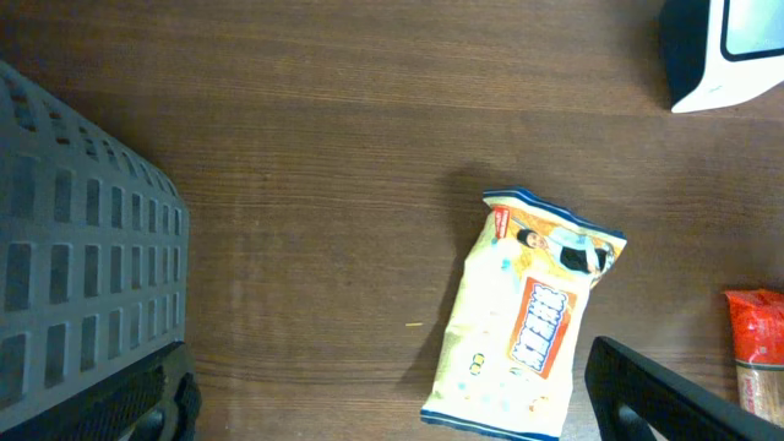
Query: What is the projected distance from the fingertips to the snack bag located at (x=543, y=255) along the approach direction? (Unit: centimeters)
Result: 22.1 cm.
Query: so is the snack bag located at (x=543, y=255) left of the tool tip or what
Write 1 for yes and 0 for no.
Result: 0
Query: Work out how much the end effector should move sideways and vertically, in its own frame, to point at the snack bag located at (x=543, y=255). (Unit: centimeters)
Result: 12.7 cm right, 10.3 cm down.
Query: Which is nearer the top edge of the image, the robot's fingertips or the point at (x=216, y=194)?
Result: The point at (x=216, y=194).
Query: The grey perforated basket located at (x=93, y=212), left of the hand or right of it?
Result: Left.
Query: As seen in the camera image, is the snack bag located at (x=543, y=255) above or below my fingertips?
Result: Above.
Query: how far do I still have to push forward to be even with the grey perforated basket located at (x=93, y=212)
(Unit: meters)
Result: 0.112 m.
